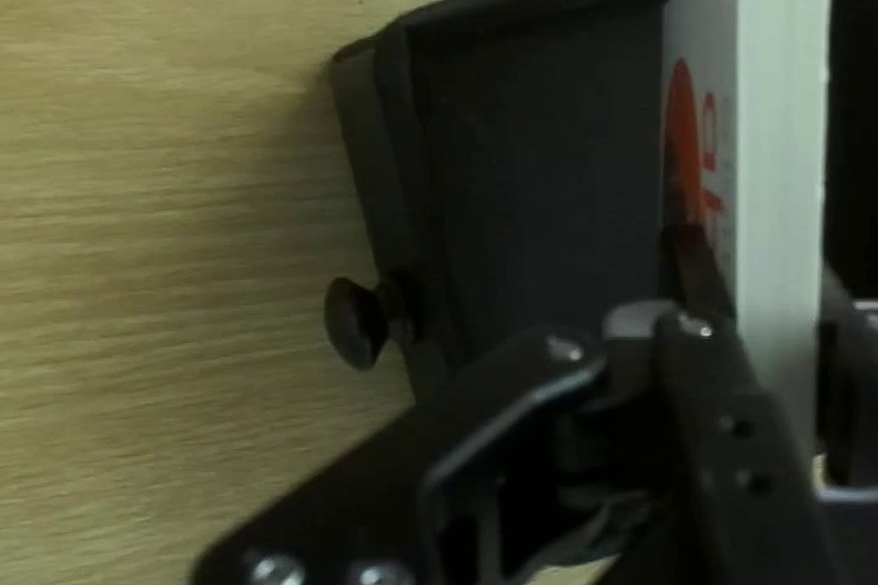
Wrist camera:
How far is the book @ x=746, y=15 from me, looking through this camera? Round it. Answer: Approximately 13 centimeters.
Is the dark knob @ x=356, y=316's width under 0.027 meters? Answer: Yes
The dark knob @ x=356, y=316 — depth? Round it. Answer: 23 centimeters from the camera.
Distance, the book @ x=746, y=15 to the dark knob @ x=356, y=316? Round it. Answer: About 14 centimeters.
